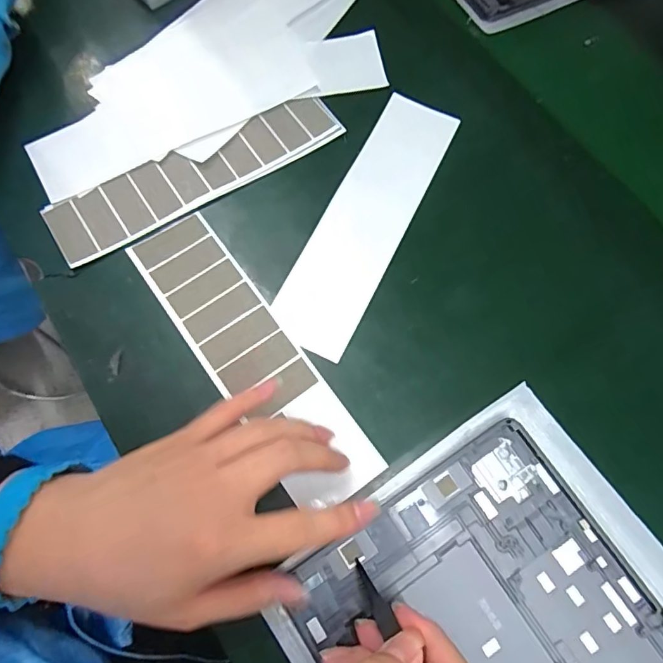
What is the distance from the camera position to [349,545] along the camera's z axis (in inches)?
10.98

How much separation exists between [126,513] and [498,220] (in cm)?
29.7

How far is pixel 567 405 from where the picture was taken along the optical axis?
311 millimetres

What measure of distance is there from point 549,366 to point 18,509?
0.30 metres

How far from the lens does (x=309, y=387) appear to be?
312 millimetres

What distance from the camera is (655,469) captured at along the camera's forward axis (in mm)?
303

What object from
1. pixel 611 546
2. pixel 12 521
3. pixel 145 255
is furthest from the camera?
pixel 145 255

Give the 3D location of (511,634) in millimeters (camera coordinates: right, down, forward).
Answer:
(96, 162, 265)

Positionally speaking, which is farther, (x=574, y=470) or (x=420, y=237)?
(x=420, y=237)

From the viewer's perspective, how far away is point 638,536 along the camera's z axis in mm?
285

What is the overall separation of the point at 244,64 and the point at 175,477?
0.33m

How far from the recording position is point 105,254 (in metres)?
0.34

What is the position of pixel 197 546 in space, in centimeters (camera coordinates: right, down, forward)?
(-5.8, 9.4, 21.6)

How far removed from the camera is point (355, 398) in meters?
0.31

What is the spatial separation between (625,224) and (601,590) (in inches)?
9.29

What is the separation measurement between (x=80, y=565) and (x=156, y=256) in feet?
0.64

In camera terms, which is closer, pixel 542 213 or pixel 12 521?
pixel 12 521

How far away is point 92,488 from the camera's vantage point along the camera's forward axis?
0.781 ft

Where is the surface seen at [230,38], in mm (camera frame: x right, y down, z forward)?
(-82, -240, 405)

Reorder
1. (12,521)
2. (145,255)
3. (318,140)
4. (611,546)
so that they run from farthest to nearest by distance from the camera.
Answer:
(318,140) → (145,255) → (611,546) → (12,521)

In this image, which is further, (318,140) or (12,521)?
(318,140)

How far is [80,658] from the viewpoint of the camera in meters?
0.28

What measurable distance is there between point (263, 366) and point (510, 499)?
0.17 metres
